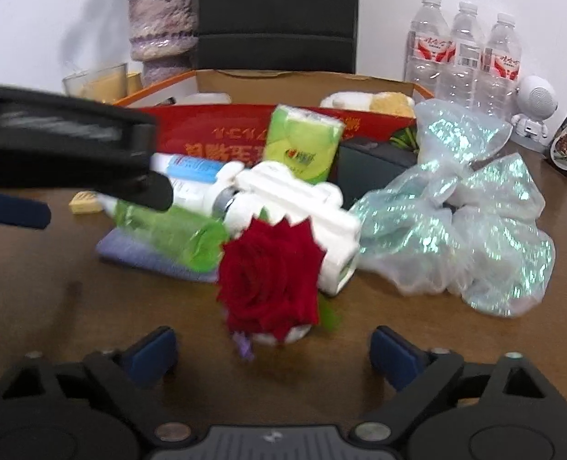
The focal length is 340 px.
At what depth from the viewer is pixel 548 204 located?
300 millimetres

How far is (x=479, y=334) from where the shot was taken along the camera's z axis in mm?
161

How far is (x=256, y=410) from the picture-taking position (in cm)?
13.0

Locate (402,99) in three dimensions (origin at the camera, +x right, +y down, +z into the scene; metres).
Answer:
(0.145, -0.160, 0.377)

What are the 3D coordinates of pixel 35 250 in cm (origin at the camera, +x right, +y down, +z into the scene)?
(-19.5, 1.3, 21.8)

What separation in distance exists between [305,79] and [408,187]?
1.088 ft

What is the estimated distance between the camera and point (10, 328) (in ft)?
0.50

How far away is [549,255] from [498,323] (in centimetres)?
5.3

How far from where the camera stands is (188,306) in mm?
179

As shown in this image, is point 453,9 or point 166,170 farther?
point 453,9

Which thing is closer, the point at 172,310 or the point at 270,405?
the point at 270,405

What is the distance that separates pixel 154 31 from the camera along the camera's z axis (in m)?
0.49

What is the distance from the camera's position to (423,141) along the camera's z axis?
0.655 ft

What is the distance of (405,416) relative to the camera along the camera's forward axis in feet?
0.19

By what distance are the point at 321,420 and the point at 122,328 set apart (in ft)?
0.37

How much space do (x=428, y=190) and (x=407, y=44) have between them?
46.4 cm

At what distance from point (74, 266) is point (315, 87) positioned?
389 mm

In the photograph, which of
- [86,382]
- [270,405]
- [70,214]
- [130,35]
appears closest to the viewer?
[86,382]

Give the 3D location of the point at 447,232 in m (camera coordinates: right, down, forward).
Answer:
(0.089, 0.000, 0.169)

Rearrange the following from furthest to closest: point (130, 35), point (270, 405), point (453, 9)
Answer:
point (130, 35) > point (453, 9) > point (270, 405)

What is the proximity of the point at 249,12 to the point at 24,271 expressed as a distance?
1.554ft

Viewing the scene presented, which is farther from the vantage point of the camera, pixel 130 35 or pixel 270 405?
pixel 130 35

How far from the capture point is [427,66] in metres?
0.49
